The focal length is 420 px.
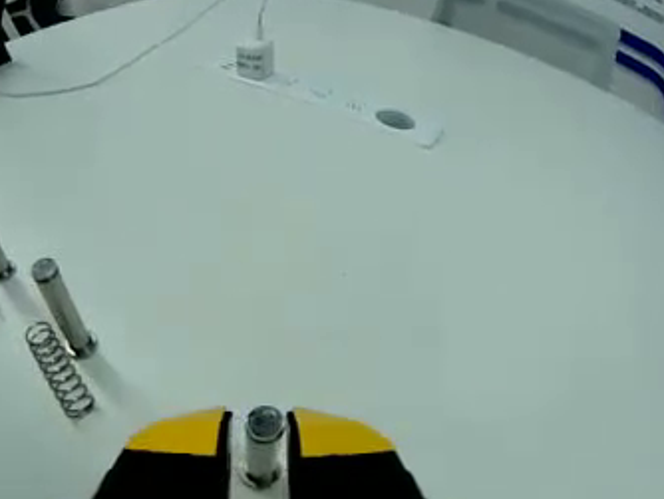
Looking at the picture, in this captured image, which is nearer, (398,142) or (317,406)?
(317,406)

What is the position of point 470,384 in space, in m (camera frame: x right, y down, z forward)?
(0.072, 0.069, 0.198)

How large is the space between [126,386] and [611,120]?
742mm

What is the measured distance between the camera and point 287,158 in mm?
321

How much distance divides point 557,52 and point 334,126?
2.305 ft

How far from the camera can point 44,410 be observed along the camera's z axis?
14.6cm

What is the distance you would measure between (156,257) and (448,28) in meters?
0.84

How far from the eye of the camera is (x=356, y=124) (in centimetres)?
38.2

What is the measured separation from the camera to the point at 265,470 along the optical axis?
0.14 meters

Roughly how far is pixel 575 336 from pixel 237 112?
33.5 centimetres

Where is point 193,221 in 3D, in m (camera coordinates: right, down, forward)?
(-0.087, -0.017, 0.254)

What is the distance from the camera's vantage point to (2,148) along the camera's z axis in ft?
0.93

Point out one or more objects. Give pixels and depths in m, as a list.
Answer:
- gripped pin (263,424): 0.113 m

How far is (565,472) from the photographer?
6.45 inches

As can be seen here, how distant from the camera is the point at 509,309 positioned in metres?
0.24

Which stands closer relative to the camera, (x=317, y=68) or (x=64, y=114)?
(x=64, y=114)

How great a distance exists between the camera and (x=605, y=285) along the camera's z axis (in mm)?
267

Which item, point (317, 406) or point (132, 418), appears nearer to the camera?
point (132, 418)
